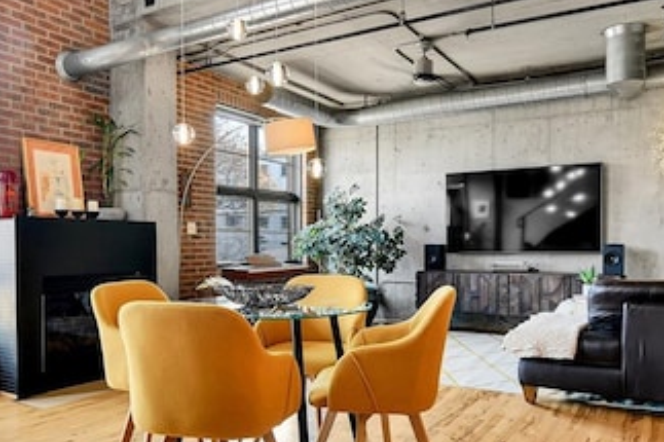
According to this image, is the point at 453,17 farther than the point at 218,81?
No

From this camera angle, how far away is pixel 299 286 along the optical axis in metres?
3.08

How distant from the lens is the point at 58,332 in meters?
4.39

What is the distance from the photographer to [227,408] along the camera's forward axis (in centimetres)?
203

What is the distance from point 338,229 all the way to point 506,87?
2.59 m

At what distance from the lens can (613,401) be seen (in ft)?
13.4

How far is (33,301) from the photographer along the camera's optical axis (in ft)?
13.6

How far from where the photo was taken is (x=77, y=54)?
5.03 m

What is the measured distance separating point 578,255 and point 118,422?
19.2 feet

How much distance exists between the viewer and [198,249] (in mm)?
6398

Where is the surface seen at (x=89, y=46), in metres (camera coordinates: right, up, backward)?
(-2.14, 1.51, -5.31)

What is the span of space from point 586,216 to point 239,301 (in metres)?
5.70

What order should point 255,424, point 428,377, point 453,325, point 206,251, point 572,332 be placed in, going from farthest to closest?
point 453,325, point 206,251, point 572,332, point 428,377, point 255,424

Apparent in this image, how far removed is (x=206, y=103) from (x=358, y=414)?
5132mm

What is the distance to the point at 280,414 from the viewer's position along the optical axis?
7.31 feet

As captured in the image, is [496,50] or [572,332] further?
[496,50]

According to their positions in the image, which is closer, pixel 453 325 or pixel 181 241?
pixel 181 241

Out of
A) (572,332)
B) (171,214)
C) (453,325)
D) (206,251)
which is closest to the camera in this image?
(572,332)

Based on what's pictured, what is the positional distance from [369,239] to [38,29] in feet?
13.9

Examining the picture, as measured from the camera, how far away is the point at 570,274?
7191mm

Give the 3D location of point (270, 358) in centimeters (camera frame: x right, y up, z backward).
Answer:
(-23, -51, -216)

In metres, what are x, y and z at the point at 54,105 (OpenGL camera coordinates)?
(-2.32, 0.94, -4.98)

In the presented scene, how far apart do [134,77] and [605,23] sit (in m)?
4.44
